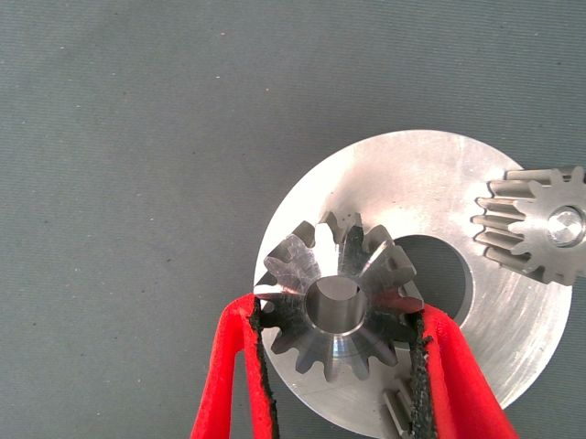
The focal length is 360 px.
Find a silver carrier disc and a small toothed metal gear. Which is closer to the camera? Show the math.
Silver carrier disc: pixel (412, 183), depth ≈ 13.9 cm
Small toothed metal gear: pixel (332, 322), depth ≈ 8.8 cm
Compare the depths: 8.8 < 13.9
Closer: small toothed metal gear
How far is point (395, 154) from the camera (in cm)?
13.7
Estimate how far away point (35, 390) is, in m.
0.161
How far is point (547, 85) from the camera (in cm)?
14.7
